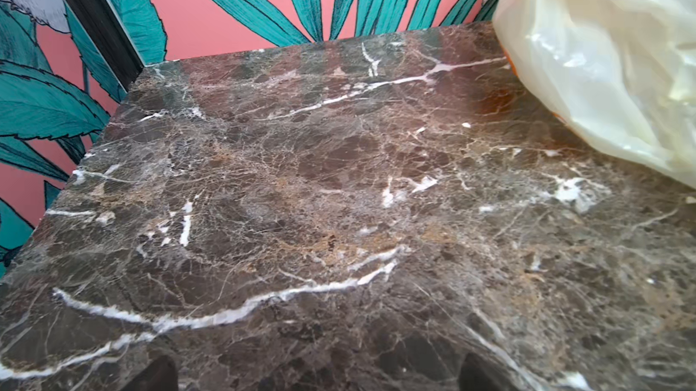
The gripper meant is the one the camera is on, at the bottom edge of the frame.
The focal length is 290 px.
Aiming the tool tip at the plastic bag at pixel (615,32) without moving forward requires 16.2 centimetres to the right and 9.7 centimetres up.
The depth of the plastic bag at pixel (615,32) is 15.5 centimetres.
